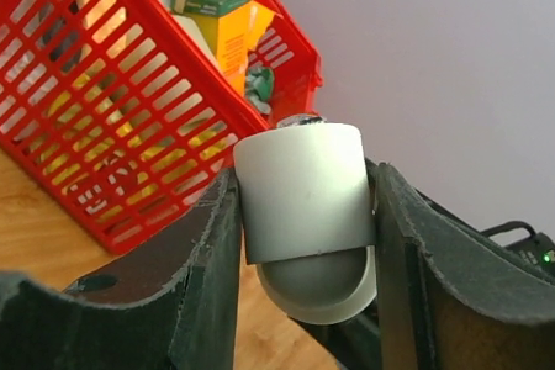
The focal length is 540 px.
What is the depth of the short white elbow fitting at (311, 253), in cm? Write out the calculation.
Real span ≈ 5.0 cm
Opposite edges: (295, 126), (321, 323)
Apparent span = √((321 - 295)² + (323 - 126)²) = 199 px
Distance = focal length × real span / apparent span = 540 × 5.0 / 199 = 13.6 cm
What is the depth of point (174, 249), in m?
0.086
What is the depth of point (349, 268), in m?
0.128
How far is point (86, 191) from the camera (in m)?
0.531
